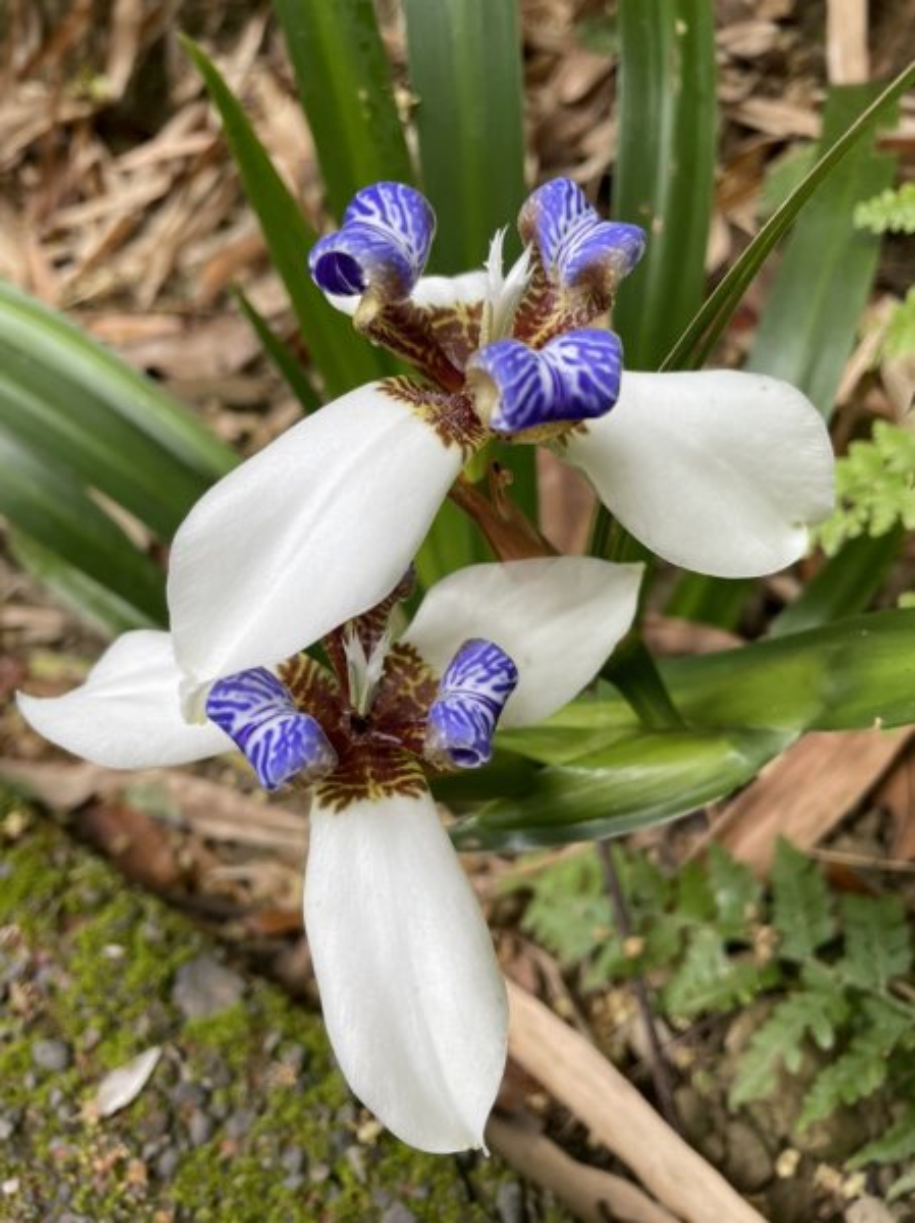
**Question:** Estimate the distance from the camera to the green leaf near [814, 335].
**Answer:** 34.1 centimeters

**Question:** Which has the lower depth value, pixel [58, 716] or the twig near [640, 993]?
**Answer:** Pixel [58, 716]

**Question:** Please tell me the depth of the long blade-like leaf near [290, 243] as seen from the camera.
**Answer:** 32.0 centimeters

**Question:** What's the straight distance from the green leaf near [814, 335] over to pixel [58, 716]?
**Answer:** 14.1 centimeters

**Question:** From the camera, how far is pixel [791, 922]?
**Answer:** 32.0 centimeters

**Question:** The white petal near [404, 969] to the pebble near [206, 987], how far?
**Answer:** 8.9 centimeters

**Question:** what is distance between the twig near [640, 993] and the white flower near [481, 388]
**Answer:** 12.5 centimeters

